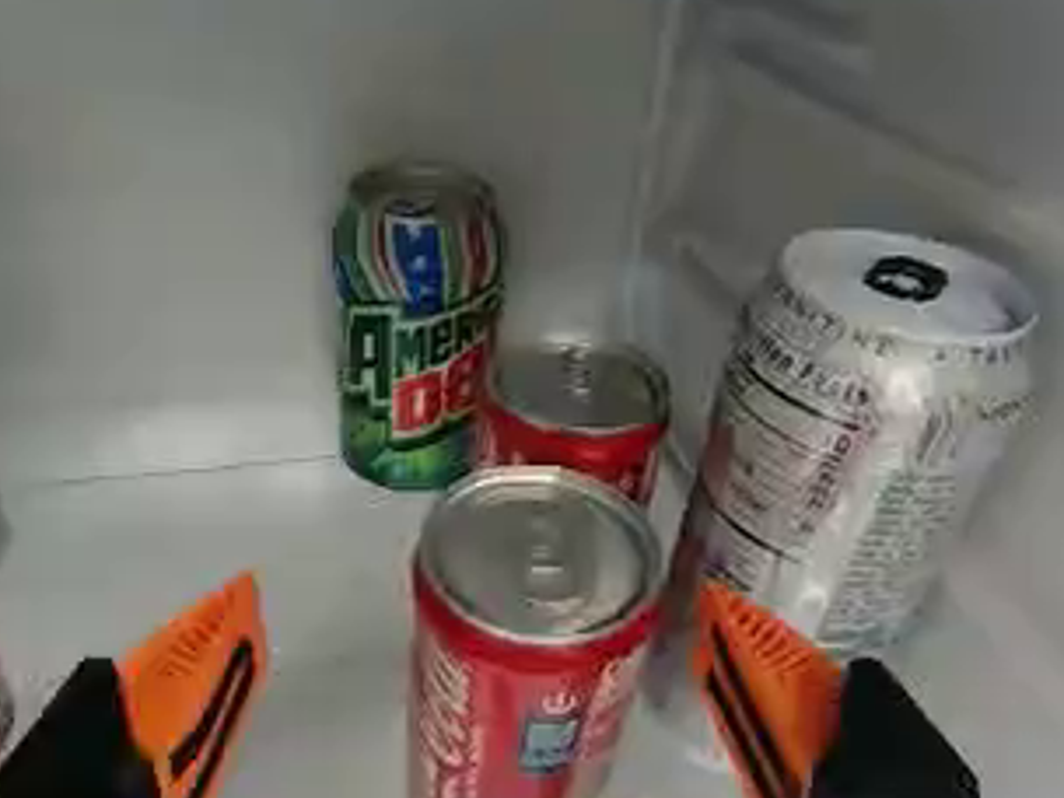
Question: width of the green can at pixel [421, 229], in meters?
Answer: approx. 0.056 m

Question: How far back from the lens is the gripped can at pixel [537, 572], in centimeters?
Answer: approx. 18.1 cm

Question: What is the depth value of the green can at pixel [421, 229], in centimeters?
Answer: approx. 28.8 cm

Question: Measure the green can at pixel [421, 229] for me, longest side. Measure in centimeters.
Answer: approx. 12.7 cm

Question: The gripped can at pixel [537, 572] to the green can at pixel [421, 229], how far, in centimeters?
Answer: approx. 15.3 cm

